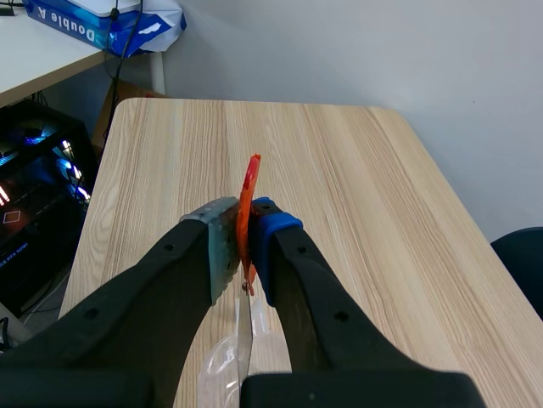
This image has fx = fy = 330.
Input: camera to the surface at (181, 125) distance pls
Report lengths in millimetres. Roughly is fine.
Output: about 604 mm
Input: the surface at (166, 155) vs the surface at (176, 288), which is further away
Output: the surface at (166, 155)
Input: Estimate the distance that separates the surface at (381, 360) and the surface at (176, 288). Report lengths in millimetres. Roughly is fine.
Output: about 51 mm
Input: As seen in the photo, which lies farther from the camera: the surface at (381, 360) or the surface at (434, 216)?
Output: the surface at (434, 216)
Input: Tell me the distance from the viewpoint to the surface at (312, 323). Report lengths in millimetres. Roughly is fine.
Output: about 64 mm
